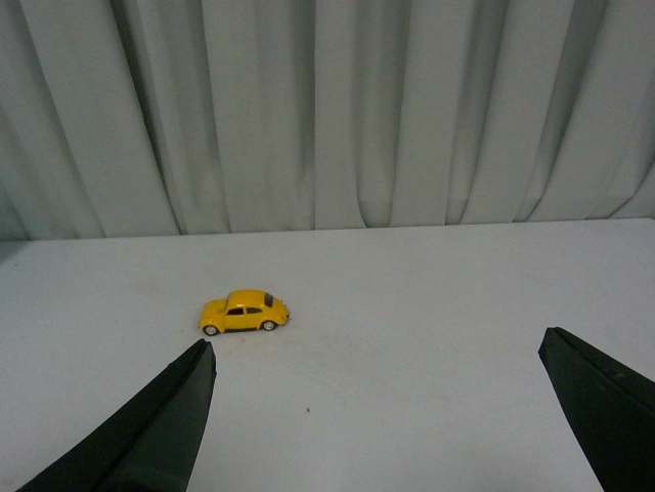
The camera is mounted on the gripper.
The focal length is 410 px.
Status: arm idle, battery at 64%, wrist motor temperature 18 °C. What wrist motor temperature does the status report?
18 °C
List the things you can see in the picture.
Yellow toy car, white table, pale curtain, dark gripper fingers
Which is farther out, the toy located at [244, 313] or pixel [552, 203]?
pixel [552, 203]
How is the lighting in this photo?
The lighting is soft and fairly even, though a little dim.
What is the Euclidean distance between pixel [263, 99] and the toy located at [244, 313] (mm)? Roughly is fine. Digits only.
274
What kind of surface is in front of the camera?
A plain white tabletop
